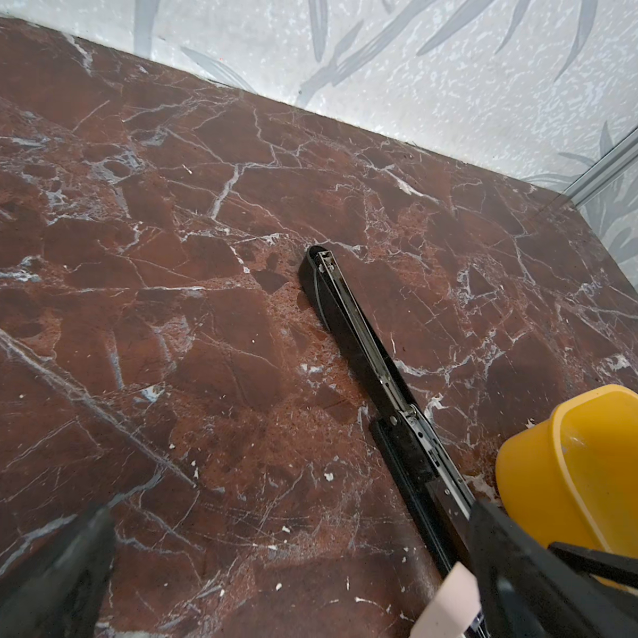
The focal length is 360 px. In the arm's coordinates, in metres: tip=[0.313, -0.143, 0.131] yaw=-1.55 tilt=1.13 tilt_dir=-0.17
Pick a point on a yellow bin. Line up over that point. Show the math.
Yellow bin: at (605, 484)
Going straight down, the gripper lands at: (198, 559)
Offset right in the picture ≈ 0.356 m
Offset up in the picture ≈ 0.060 m
Picture right, in the arm's axes = (cos(yaw), sin(yaw)) = (cos(-1.55), sin(-1.55)) = (0.021, -1.000)
Picture up, in the arm's axes = (-sin(yaw), cos(yaw)) = (1.000, 0.021)
Move = offset right × picture right + offset up × picture up = 0.356 × (0.021, -1.000) + 0.060 × (1.000, 0.021) = (0.067, -0.355) m
New position = tip + move = (0.313, -0.143) + (0.067, -0.355) = (0.380, -0.498) m
Distance to move = √(0.067² + (-0.355)²) = 0.361 m
Lined up before moving (within 0.02 m)? 0.361 ≥ 0.02, so no
